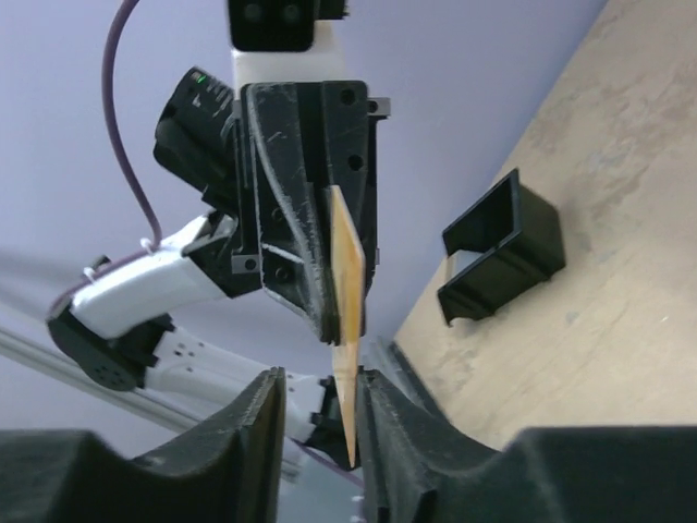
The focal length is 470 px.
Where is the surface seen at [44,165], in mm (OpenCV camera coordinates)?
(-487, -154, 732)

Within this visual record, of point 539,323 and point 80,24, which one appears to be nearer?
point 539,323

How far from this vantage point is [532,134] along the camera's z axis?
2.504 ft

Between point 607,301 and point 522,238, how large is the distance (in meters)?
0.10

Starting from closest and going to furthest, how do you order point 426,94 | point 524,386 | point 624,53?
point 524,386, point 624,53, point 426,94

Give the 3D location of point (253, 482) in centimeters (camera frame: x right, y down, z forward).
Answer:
(-1.5, 3.4, 7.2)

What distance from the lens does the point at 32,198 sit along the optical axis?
0.74 m

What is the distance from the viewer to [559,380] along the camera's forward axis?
0.46 meters

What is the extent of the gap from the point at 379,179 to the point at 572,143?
0.961 ft

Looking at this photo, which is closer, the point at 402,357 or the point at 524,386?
the point at 524,386

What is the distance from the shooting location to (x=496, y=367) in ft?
1.81

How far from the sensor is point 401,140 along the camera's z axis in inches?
31.11

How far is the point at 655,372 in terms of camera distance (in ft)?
1.25

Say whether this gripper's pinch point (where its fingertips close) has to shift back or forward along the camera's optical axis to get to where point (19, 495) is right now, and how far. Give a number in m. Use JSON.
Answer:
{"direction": "back", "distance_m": 0.119}

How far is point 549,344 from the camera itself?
49.6 cm

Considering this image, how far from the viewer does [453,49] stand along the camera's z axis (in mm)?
768

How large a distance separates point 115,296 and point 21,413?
1.964ft

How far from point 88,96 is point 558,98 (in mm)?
726

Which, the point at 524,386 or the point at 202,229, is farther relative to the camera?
the point at 524,386

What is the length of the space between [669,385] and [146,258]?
0.44 m

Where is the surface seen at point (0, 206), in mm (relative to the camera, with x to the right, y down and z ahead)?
(-569, -90, 742)

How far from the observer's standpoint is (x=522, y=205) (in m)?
0.54

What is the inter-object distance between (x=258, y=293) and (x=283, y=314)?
0.193 feet

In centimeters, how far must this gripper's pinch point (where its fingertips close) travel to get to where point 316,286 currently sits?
3.7

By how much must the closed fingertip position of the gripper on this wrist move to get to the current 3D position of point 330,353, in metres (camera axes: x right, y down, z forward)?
(-0.026, 0.142, 0.727)

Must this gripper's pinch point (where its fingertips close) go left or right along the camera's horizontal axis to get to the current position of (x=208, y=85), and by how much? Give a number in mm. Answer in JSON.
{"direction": "left", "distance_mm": 80}

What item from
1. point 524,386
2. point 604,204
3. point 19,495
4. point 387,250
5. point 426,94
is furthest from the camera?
point 387,250
